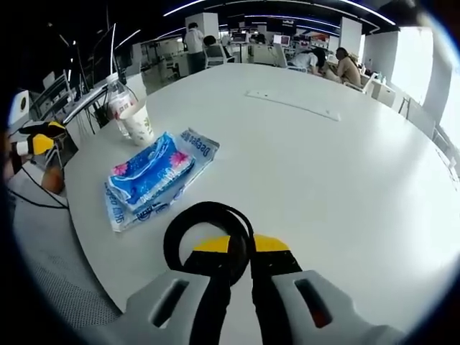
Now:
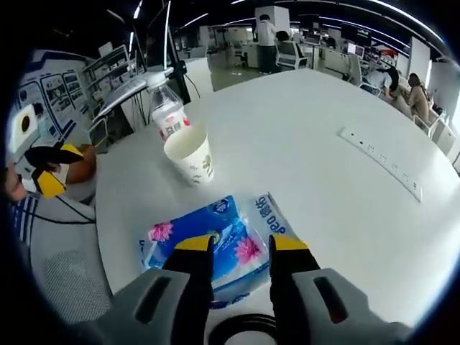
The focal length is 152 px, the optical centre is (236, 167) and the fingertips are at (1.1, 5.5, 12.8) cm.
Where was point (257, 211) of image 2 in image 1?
[182, 139]
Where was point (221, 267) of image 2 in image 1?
[161, 171]
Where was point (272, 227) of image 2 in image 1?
[194, 144]
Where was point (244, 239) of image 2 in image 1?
[175, 153]
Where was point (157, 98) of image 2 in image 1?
[114, 90]
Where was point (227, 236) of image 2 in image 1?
[161, 146]
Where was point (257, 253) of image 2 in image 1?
[185, 158]
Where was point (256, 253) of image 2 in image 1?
[184, 159]
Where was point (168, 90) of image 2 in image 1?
[120, 84]
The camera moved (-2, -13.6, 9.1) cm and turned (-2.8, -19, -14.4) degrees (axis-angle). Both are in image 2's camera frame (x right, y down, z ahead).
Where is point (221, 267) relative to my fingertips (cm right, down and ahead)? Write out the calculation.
Match in image 1: (161, 171)
Lens distortion: too large to triangulate
Depth: about 14.4 cm
Right of the camera: about -1.7 cm
Down from the camera: about 11.2 cm
From the fingertips = (right, down, depth) - fingertips = (-1.7, 11.2, 14.4) - (1.1, 5.5, 12.8) = (-2.8, 5.7, 1.6) cm
Between the fingers? no
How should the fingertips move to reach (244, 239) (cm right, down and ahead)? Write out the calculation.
Match in image 1: (175, 153)
Lens distortion: too large to triangulate
Depth: about 16.5 cm
Right of the camera: about 0.9 cm
Down from the camera: about 8.5 cm
From the fingertips = (right, down, depth) - fingertips = (0.9, 8.5, 16.5) - (1.1, 5.5, 12.8) = (-0.2, 3.0, 3.7) cm
Between the fingers? no
